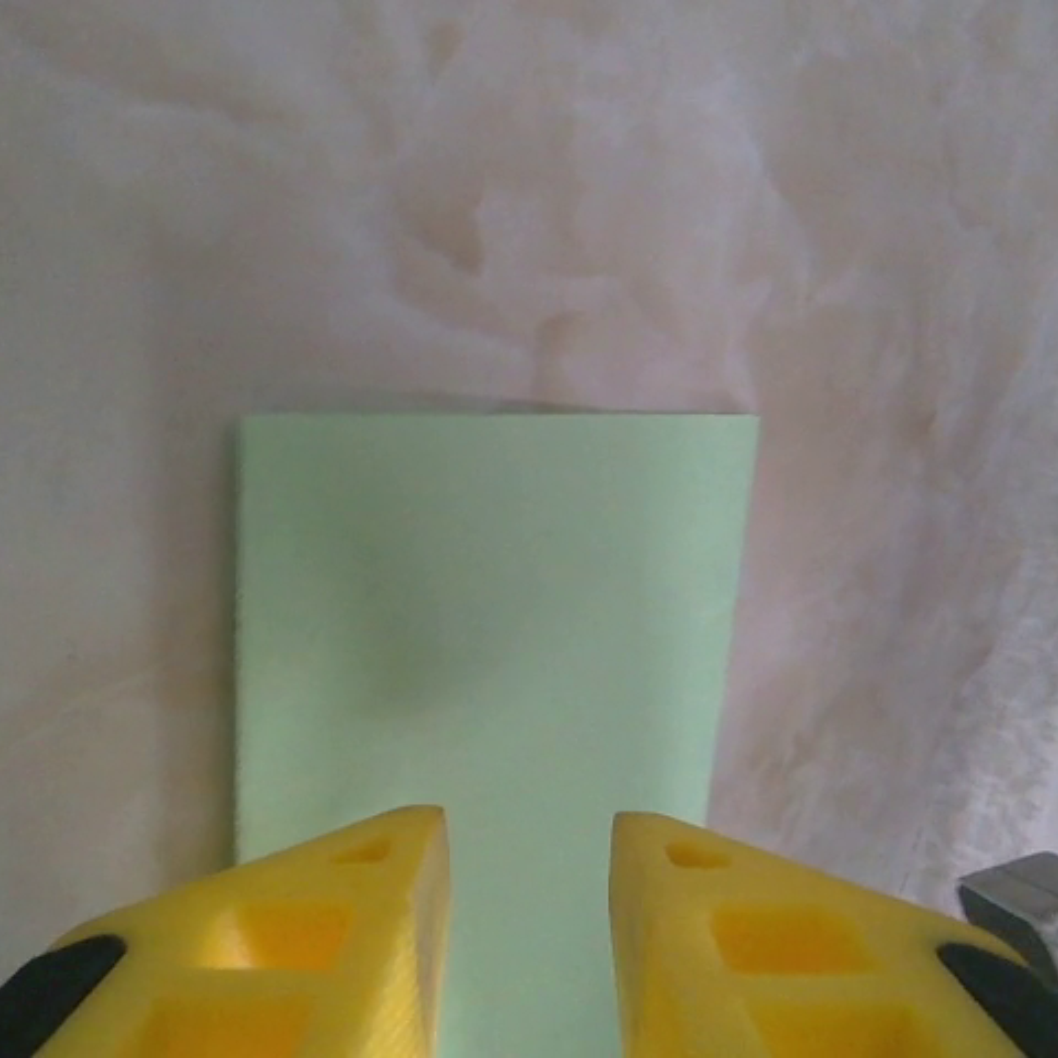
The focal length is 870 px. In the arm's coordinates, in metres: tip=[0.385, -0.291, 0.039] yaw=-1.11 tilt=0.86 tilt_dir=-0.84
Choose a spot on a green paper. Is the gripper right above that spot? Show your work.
Green paper: pixel (486, 600)
Going straight down, the gripper lands at: (402, 782)
Gap right in the picture ≈ 0.013 m
Gap up in the picture ≈ 0.020 m
Picture right, in the arm's axes = (cos(yaw), sin(yaw)) = (cos(-1.11), sin(-1.11)) = (0.445, -0.896)
Picture up, in the arm's axes = (-sin(yaw), cos(yaw)) = (0.896, 0.445)
Move = gap right * picture right + gap up * picture up = 0.013 * (0.445, -0.896) + 0.020 * (0.896, 0.445) = (0.024, -0.003) m
Goal = tip + move = (0.385, -0.291) + (0.024, -0.003) = (0.409, -0.294) m
Length of the move = sqrt(0.024^2 + (-0.003)^2) = 0.024 m
Lined up (within 0.02 m)? 0.024 >= 0.02, so no
